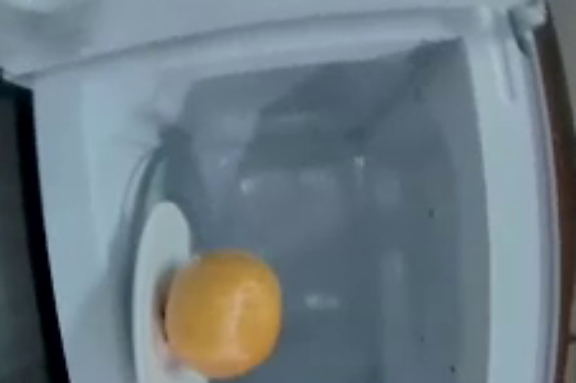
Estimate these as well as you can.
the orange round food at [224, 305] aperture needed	6 cm
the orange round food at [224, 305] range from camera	18 cm
